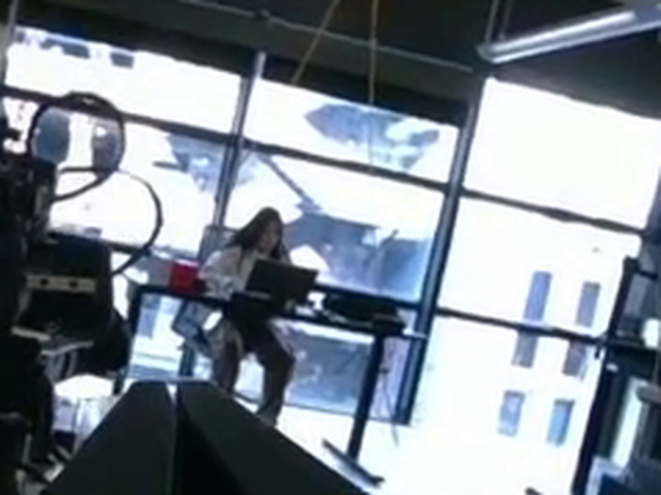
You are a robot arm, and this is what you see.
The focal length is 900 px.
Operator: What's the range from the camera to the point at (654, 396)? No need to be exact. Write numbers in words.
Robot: three hundred ninety-one centimetres
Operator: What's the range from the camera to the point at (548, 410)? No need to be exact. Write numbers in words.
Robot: five hundred seventeen centimetres
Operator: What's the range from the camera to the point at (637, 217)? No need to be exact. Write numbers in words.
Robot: five hundred thirty centimetres
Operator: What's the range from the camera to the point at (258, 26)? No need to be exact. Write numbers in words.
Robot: four hundred fifty-four centimetres
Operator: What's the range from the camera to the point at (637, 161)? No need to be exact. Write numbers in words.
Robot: five hundred twenty-nine centimetres
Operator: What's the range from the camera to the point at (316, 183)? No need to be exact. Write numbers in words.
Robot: four hundred seventy-nine centimetres
